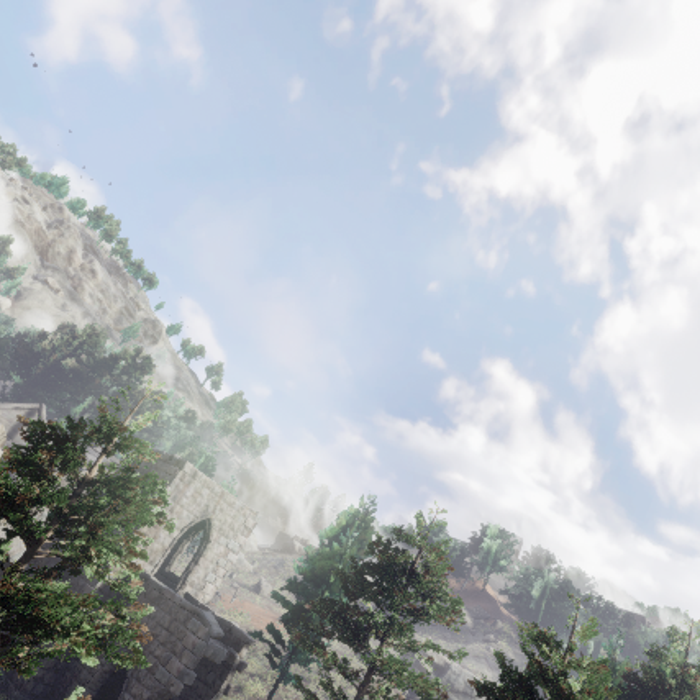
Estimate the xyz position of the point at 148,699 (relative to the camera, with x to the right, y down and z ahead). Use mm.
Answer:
(-6760, 11948, 20181)

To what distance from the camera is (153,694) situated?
2016 cm

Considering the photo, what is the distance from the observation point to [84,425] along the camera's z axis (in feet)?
43.0

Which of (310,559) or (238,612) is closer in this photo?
(310,559)

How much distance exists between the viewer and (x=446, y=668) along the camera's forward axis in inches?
1878

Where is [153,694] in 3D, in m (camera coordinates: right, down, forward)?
(-6.60, 11.79, 20.16)

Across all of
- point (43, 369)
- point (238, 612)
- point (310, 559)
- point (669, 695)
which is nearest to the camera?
point (669, 695)

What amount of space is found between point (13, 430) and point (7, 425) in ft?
2.08

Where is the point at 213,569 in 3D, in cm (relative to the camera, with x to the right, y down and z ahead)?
(-643, 1064, 2774)

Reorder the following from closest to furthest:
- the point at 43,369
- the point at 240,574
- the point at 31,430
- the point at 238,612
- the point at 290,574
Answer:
the point at 31,430 < the point at 238,612 < the point at 43,369 < the point at 240,574 < the point at 290,574

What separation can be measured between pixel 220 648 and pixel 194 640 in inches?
54.8

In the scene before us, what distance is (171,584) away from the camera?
2751 cm

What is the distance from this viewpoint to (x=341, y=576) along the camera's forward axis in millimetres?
21407

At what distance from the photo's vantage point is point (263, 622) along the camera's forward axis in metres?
49.5

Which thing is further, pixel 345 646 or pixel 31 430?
pixel 345 646

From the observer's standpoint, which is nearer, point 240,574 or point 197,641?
point 197,641

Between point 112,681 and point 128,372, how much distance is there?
39.2m

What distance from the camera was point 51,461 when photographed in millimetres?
12117

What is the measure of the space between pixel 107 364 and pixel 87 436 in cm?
4979

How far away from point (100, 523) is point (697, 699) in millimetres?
21324

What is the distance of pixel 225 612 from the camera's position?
4703cm

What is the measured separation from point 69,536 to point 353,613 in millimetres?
14241

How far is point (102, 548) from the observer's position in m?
11.9
